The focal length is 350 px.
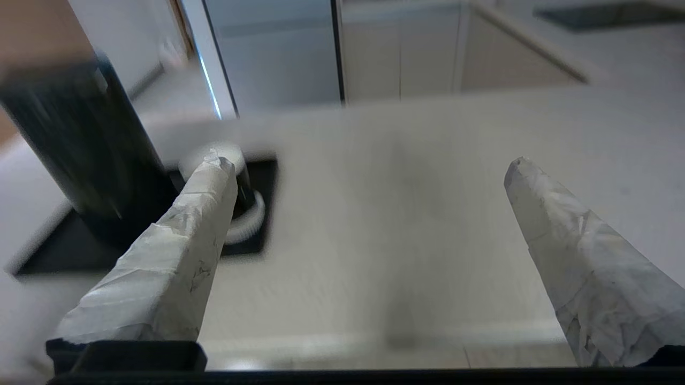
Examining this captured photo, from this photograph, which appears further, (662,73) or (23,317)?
(662,73)

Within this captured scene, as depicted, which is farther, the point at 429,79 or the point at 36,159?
the point at 429,79

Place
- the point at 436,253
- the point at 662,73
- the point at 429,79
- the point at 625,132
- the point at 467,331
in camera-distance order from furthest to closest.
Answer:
1. the point at 429,79
2. the point at 662,73
3. the point at 625,132
4. the point at 436,253
5. the point at 467,331

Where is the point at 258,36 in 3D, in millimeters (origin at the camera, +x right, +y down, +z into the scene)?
(-443, -809, 1752)

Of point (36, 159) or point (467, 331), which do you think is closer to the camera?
point (467, 331)

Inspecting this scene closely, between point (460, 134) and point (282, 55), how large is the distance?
140.0 cm

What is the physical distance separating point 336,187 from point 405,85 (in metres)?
1.674

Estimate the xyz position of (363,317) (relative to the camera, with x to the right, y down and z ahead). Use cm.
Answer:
(2.1, 14.4, 40.1)

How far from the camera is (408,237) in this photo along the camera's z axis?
0.492m

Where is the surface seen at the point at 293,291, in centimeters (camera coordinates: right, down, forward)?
(-6.5, 12.3, 43.7)

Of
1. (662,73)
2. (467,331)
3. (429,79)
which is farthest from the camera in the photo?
(429,79)

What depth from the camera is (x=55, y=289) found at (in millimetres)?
470

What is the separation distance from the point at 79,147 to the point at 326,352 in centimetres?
38.9

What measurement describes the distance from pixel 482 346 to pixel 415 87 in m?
1.924

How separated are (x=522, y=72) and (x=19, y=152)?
156.4cm

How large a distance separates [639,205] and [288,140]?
0.615m

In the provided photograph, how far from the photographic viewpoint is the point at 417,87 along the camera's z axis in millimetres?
2099

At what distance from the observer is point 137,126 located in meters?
0.481

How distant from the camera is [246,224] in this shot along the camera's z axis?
50.3cm

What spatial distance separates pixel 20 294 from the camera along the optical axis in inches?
18.29

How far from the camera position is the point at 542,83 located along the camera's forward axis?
3.874 ft

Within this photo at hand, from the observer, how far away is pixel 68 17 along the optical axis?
93.76 inches

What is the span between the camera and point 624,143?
0.627 meters
